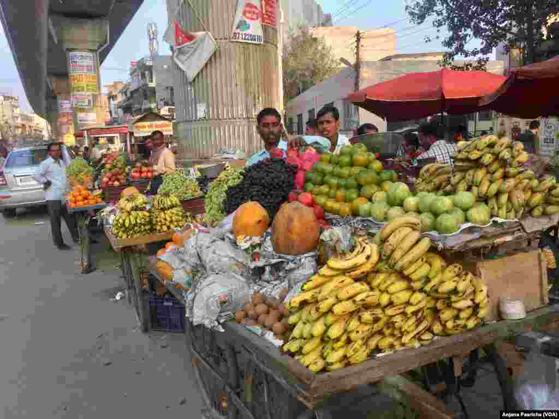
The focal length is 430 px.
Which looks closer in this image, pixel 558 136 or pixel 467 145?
pixel 467 145

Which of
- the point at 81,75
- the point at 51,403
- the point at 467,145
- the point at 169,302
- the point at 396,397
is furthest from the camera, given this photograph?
the point at 81,75

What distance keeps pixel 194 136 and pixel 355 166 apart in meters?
5.63

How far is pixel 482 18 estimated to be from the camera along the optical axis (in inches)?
384

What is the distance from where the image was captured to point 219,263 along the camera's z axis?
9.04 ft

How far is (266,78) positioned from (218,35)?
118 cm

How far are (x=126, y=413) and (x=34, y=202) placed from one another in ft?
36.5

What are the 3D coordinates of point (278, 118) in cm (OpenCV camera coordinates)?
(-1, -97, 457)

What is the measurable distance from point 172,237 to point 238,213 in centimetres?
170

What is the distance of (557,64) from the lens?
14.6 feet

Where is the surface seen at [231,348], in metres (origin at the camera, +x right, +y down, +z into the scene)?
(-0.29, 0.85, 2.63)

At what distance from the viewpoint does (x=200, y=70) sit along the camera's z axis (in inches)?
299

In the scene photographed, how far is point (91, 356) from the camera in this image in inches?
165

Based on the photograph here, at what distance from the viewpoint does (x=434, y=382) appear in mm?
2918

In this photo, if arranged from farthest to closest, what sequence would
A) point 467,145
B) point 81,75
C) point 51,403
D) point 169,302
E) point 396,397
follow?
point 81,75, point 169,302, point 51,403, point 467,145, point 396,397

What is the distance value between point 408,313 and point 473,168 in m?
1.16

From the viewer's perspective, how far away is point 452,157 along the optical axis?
2736 mm

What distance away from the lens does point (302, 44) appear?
30.0 metres

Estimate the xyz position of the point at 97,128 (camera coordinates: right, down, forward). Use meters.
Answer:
(-10.22, -4.56, 24.22)

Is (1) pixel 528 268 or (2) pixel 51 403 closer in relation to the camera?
(1) pixel 528 268

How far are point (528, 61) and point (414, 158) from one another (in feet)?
16.5

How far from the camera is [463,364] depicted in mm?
2875

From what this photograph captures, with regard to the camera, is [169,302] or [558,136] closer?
[169,302]
